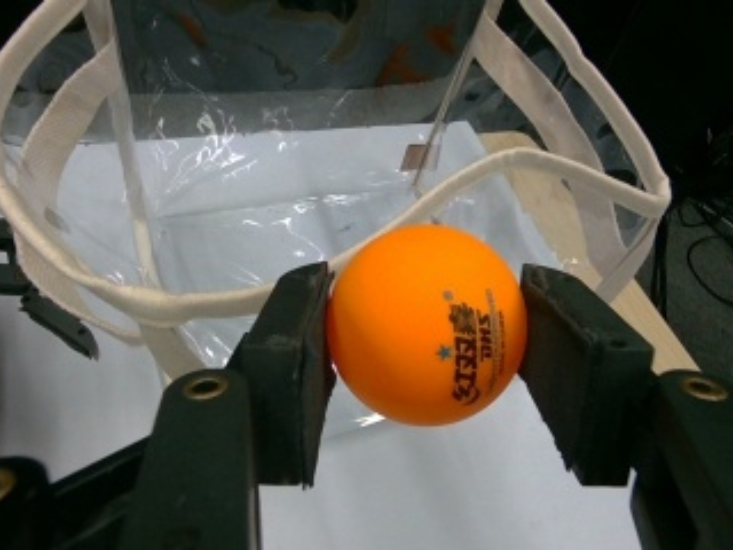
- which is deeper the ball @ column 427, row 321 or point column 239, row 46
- Point column 239, row 46.
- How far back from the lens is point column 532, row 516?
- 31.8 cm.
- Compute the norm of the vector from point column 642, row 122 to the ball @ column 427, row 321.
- 156.3 cm.
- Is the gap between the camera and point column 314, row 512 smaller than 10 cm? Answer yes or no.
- No.
